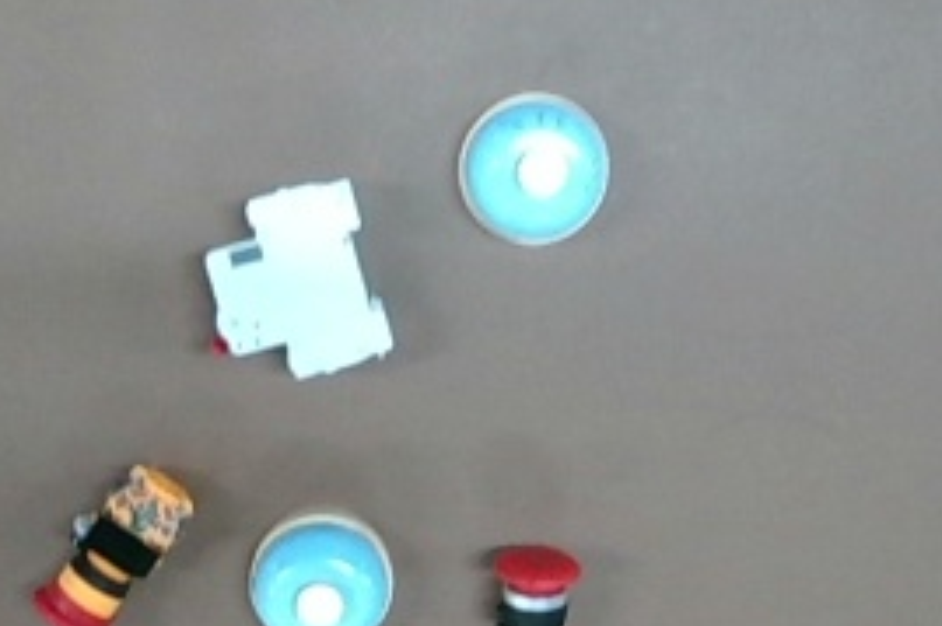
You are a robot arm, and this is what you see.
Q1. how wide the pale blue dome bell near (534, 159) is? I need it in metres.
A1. 0.062 meters

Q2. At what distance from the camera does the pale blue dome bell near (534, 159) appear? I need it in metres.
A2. 0.555 meters

